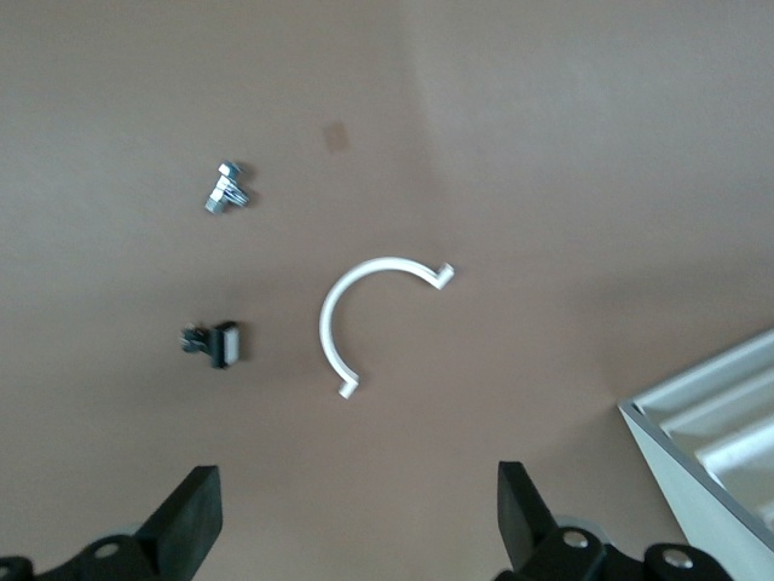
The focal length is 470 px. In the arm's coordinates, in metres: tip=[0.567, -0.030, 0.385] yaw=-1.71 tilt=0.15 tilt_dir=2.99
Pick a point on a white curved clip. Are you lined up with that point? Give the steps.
White curved clip: pixel (388, 263)
Where the gripper would land: (382, 271)
Offset right in the image ≈ 0.007 m
Offset up in the image ≈ 0.008 m
Image right, in the arm's axes = (cos(yaw), sin(yaw)) = (cos(-1.71), sin(-1.71)) = (-0.139, -0.990)
Image up, in the arm's axes = (-sin(yaw), cos(yaw)) = (0.990, -0.139)
Move = offset right × image right + offset up × image up = 0.007 × (-0.139, -0.990) + 0.008 × (0.990, -0.139) = (0.007, -0.008) m
New position = tip + move = (0.567, -0.030) + (0.007, -0.008) = (0.574, -0.038) m
Length of the move = √(0.007² + (-0.008)²) = 0.011 m
Lined up (within 0.02 m)? 0.011 < 0.02, so yes
